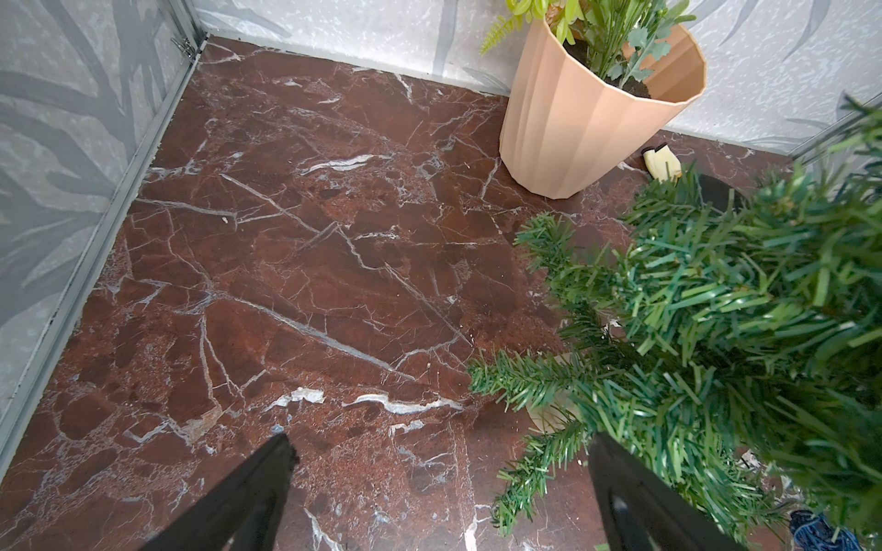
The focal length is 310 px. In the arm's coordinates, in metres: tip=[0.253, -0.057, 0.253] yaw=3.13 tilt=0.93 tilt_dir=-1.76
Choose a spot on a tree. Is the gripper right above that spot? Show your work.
Tree: at (715, 310)
Going straight down, the gripper lands at: (386, 434)
Offset right in the picture ≈ 0.119 m
Offset up in the picture ≈ 0.047 m
Picture right, in the arm's axes = (cos(yaw), sin(yaw)) = (cos(3.13), sin(3.13)) = (-1.000, 0.012)
Picture up, in the arm's axes = (-sin(yaw), cos(yaw)) = (-0.012, -1.000)
Move = offset right × picture right + offset up × picture up = 0.119 × (-1.000, 0.012) + 0.047 × (-0.012, -1.000) = (-0.120, -0.046) m
New position = tip + move = (0.253, -0.057) + (-0.120, -0.046) = (0.133, -0.103) m
Distance to move = √((-0.120)² + (-0.046)²) = 0.129 m
Lined up (within 0.02 m)? 0.129 ≥ 0.02, so no
